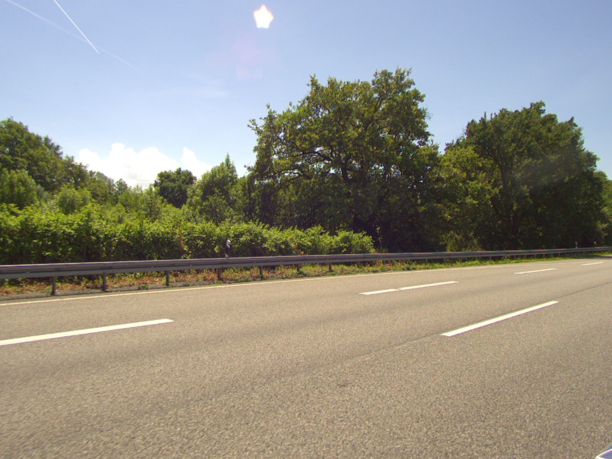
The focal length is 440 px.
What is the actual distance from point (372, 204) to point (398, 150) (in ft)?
17.7

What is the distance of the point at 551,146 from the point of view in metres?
45.3

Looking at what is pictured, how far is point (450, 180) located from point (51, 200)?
28.6 m

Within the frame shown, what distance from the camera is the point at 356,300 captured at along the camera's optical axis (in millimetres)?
10434

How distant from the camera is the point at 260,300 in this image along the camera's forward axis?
10.1 m

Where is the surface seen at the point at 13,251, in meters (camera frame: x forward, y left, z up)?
(11.67, 8.31, -0.61)

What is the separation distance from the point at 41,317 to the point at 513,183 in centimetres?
5205

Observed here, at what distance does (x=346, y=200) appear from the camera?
96.6ft

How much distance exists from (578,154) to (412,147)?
2551 centimetres

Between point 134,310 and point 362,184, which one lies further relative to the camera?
point 362,184

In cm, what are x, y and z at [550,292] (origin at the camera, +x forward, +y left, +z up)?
(1268, -653, -166)

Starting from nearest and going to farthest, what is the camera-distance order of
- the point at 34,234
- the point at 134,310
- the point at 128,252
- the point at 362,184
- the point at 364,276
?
the point at 134,310 → the point at 34,234 → the point at 128,252 → the point at 364,276 → the point at 362,184

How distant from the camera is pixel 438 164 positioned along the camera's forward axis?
3324 cm

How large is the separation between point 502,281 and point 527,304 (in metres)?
5.42

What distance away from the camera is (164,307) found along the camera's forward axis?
8926 mm

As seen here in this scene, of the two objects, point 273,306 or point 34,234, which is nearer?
point 273,306

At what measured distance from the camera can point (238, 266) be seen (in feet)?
56.2

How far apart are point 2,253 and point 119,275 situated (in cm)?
326

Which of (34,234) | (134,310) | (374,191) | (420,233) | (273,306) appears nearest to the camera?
(134,310)

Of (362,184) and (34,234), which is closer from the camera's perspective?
(34,234)

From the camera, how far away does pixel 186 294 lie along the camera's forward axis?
35.6ft

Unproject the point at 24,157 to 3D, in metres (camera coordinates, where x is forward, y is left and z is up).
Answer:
(70.89, 48.30, 11.91)

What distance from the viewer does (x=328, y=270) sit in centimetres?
1847
